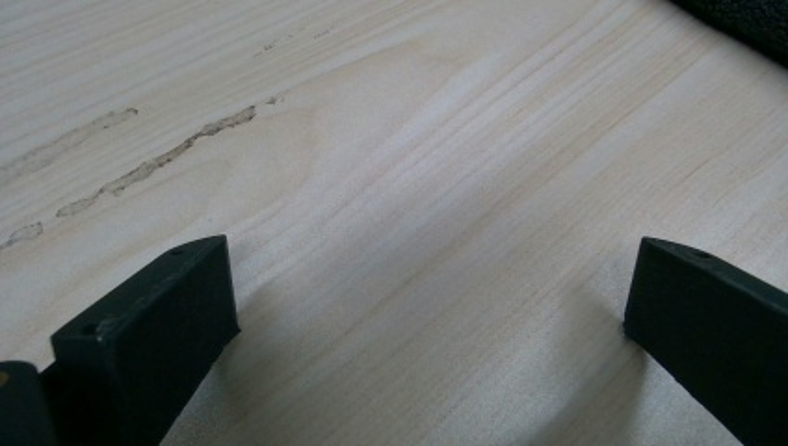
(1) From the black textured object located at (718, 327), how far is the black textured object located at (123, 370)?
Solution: Around 0.099 m, point to point.
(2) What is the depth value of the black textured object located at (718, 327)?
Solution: The black textured object located at (718, 327) sits about 0.069 m away.
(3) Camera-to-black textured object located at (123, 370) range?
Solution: 0.063 m or so.
